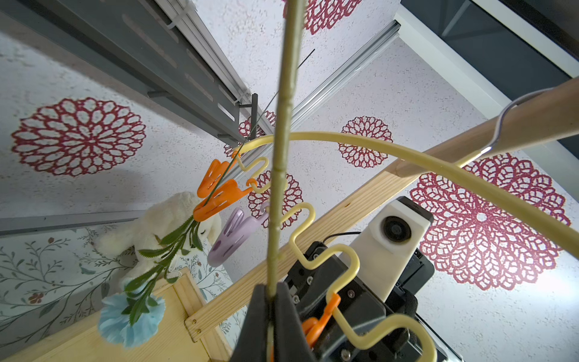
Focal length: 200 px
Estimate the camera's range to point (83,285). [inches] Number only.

13.7

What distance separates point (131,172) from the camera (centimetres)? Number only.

46.2

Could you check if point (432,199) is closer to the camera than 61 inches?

yep

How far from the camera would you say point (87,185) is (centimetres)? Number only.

40.8

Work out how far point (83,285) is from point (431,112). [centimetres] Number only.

96.4

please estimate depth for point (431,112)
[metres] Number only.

0.651

